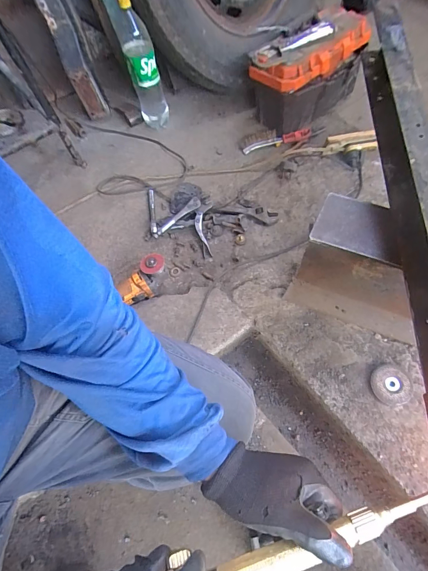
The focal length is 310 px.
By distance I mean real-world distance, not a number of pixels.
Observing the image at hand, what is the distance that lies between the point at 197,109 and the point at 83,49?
15.55 inches

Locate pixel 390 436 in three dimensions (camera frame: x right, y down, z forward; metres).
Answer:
(0.375, 0.321, 0.584)

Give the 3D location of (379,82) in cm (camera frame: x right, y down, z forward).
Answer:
(38.2, -45.3, 75.1)

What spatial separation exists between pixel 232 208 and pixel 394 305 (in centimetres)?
54.2

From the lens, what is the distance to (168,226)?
944mm

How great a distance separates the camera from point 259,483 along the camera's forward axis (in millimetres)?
268

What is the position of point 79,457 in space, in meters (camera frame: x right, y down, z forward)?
(-0.162, 0.211, 0.361)

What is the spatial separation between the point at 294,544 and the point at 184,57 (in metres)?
1.260

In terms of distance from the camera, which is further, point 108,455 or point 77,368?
point 108,455

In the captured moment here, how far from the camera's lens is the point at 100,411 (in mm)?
317

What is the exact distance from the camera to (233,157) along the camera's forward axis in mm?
1132

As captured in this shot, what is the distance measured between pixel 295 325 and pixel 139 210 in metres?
0.609

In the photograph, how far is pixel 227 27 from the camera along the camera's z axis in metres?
1.075

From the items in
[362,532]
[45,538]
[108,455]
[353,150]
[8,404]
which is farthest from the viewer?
[353,150]

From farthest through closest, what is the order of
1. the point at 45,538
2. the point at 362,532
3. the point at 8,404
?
the point at 45,538 → the point at 8,404 → the point at 362,532

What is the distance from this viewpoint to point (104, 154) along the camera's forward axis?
1.194 m

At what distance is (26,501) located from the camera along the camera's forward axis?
2.316 feet

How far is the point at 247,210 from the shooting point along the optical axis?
0.968 metres

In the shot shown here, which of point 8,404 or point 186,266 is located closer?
point 8,404

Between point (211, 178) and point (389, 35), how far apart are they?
56.3 cm

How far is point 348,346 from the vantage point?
0.701m

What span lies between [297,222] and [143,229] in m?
0.463

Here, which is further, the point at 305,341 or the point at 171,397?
the point at 305,341
